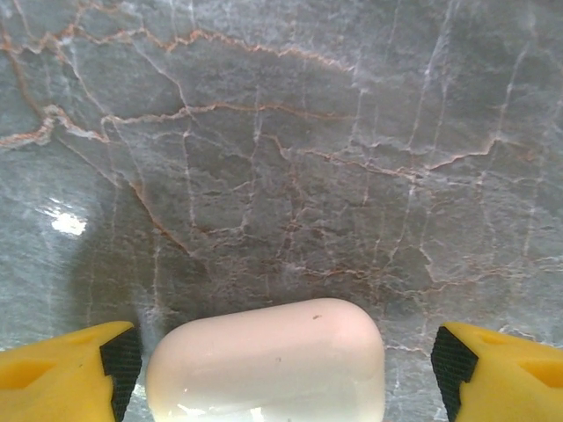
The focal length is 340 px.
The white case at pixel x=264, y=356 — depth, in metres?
Around 0.08 m.
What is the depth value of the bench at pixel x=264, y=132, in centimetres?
Around 8 cm.
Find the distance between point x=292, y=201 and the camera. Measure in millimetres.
Around 87 mm.
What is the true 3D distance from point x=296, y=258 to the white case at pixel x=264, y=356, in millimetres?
Around 26 mm.
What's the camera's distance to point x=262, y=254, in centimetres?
Around 9 cm.
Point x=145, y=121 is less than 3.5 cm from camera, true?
No.
